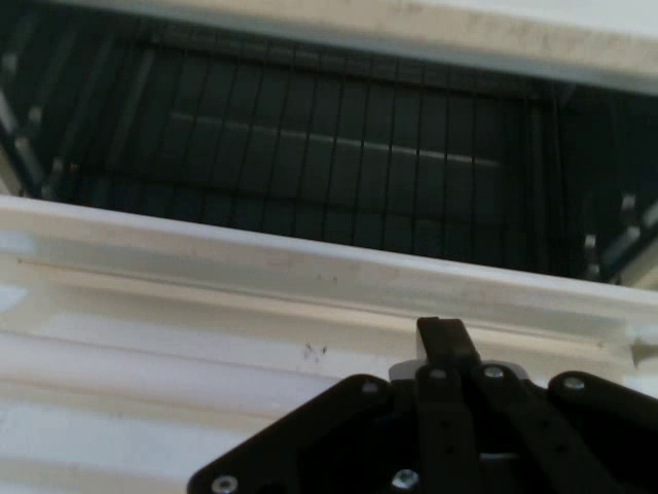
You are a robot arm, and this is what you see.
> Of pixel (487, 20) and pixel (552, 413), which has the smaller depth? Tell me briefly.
Pixel (552, 413), I think.
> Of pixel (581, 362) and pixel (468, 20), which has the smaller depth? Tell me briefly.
Pixel (468, 20), I think.
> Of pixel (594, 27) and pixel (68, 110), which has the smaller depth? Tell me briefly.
Pixel (594, 27), I think.
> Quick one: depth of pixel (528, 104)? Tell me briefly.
About 56.7 centimetres from the camera.
